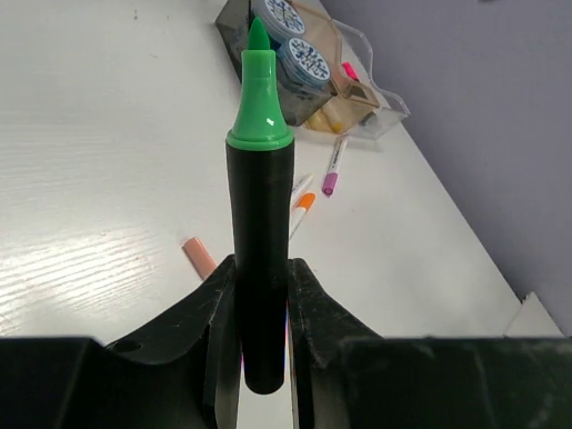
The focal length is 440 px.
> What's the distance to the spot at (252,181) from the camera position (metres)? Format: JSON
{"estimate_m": 0.103}
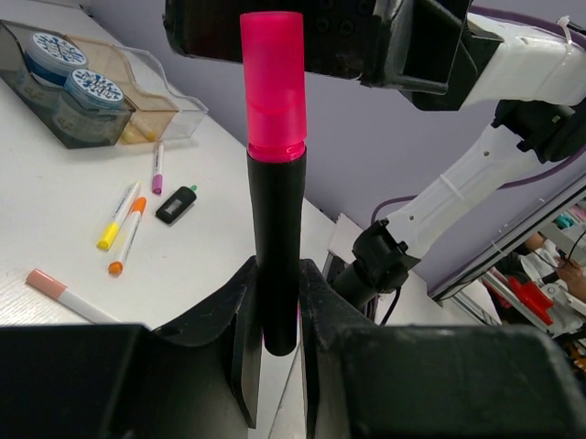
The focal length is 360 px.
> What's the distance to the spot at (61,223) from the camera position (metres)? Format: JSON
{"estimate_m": 0.358}
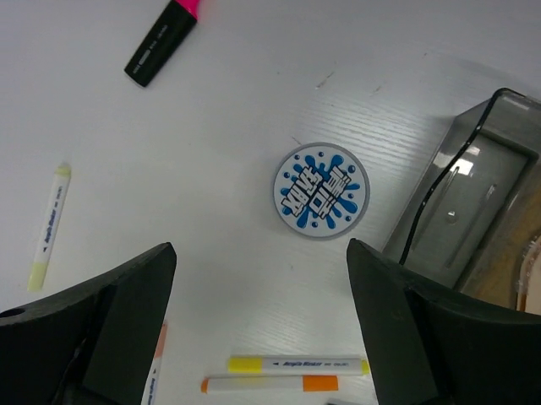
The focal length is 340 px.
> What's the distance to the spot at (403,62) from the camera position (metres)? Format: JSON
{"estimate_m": 0.267}
